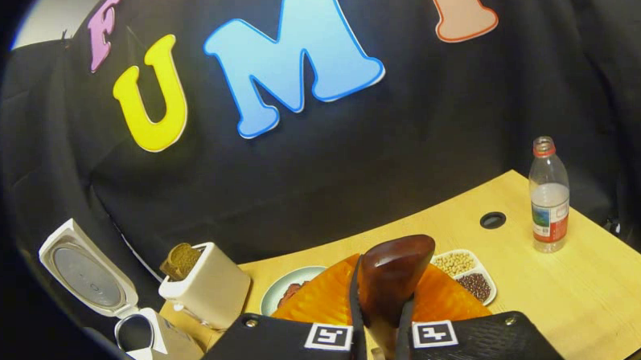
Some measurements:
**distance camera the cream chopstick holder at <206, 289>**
About 46.4 centimetres.

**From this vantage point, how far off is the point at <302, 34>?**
About 41.3 centimetres.

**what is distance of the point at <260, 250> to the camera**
About 68.7 centimetres.

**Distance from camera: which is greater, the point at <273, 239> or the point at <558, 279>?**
The point at <273, 239>.

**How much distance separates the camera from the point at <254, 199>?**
About 60.5 centimetres.

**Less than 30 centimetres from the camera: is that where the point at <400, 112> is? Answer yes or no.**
No.

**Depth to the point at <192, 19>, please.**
About 45.4 centimetres.

